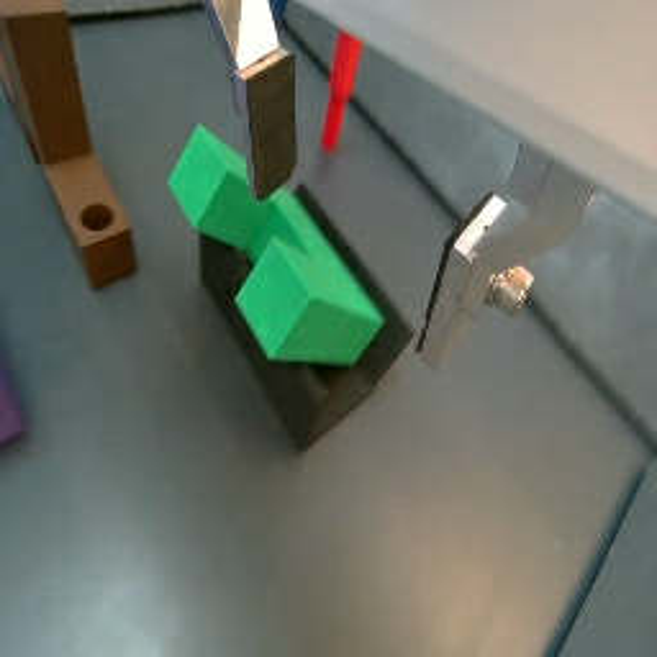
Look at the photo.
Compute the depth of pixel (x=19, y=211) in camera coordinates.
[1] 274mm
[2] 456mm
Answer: [1] 274mm
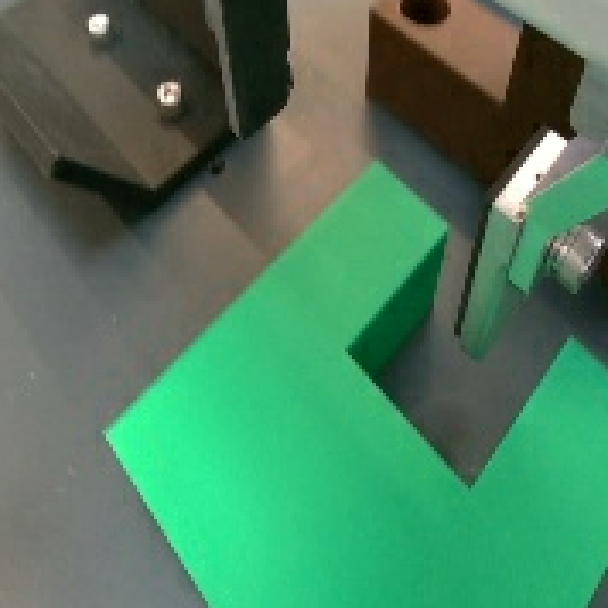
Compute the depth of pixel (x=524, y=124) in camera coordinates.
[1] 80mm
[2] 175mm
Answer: [2] 175mm
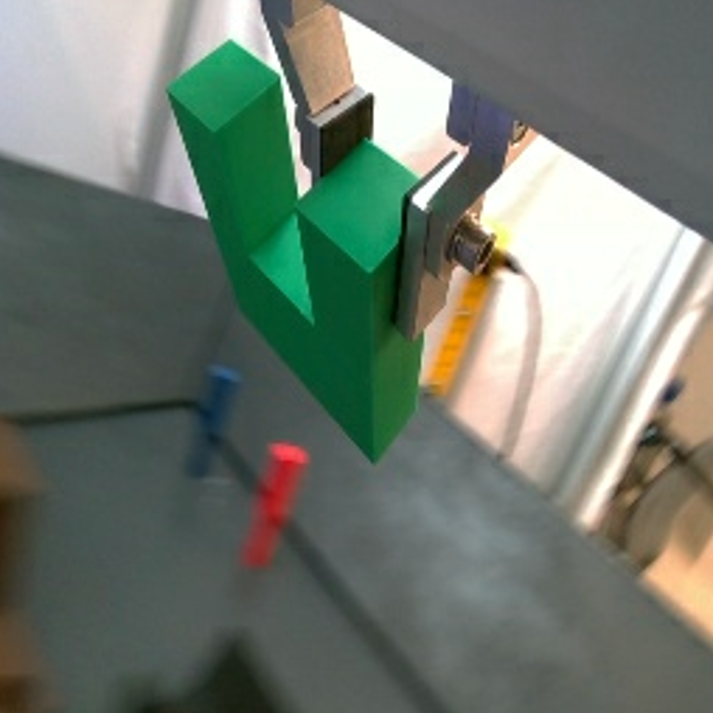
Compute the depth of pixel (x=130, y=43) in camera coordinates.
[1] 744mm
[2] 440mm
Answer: [1] 744mm
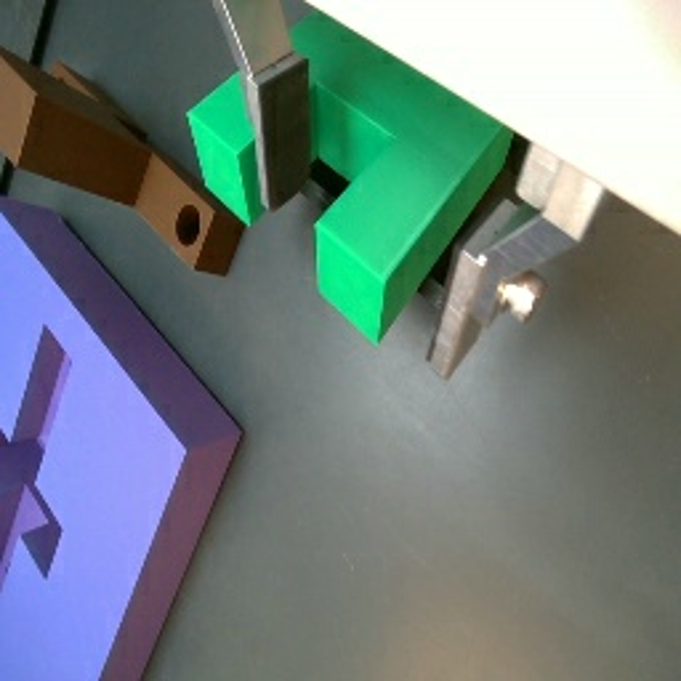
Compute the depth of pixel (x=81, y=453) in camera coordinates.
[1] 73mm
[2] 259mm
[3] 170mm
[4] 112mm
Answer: [2] 259mm
